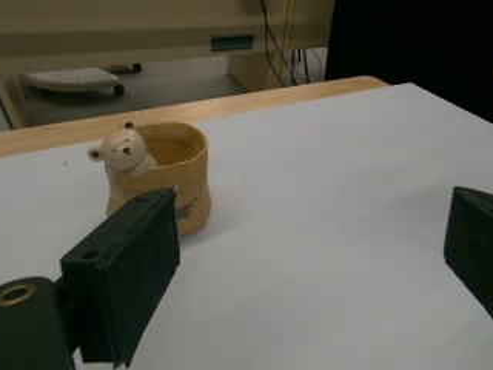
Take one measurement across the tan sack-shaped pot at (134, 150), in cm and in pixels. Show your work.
Actual size ≈ 7.0 cm
Opposite edges: (110, 178), (207, 178)
Size in the image = 207 − 110 = 97 px
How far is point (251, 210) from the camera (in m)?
0.324
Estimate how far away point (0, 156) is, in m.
0.377
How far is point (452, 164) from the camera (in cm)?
43.0
